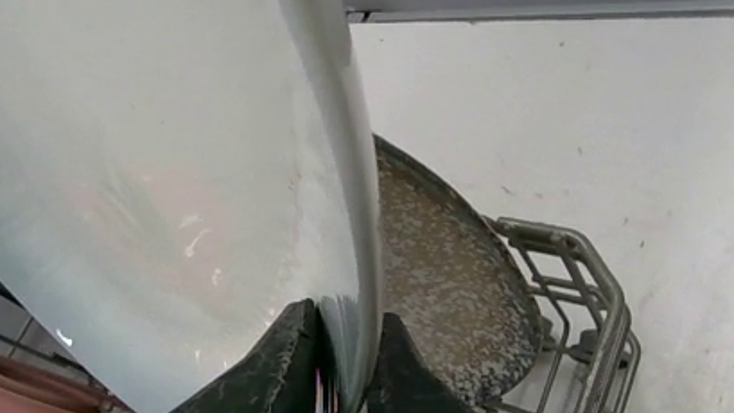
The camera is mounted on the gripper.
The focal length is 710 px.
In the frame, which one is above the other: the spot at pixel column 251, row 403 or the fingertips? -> In the frame, the fingertips are above the spot at pixel column 251, row 403.
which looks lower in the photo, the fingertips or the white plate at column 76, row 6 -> In the photo, the fingertips appear lower than the white plate at column 76, row 6.
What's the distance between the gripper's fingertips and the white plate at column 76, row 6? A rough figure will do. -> My estimate: 0.10 m.
